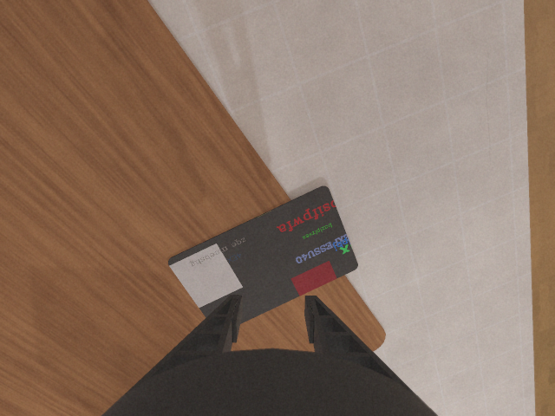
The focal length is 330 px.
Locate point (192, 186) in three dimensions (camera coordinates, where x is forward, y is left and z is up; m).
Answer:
(0.148, 0.038, 0.010)

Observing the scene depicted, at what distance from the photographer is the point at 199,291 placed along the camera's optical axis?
169 mm

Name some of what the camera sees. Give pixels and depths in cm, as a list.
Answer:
- card (269,256): 16.8 cm

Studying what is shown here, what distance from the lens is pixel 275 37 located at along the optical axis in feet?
0.434

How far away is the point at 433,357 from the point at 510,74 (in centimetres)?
17.7

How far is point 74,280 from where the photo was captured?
155 millimetres

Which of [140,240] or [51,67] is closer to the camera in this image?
[51,67]

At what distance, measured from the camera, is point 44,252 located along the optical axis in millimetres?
148

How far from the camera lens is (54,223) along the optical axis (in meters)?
0.144

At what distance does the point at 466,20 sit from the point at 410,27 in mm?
26

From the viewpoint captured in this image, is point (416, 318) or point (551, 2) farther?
point (551, 2)

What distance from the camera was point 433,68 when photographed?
0.487ft

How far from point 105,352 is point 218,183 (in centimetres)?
11.1

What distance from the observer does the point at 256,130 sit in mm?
145

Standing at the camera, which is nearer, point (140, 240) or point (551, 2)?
point (140, 240)

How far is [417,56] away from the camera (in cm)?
14.5

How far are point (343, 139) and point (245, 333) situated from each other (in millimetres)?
117

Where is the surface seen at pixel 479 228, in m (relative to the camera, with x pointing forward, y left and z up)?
(0.188, -0.115, -0.012)
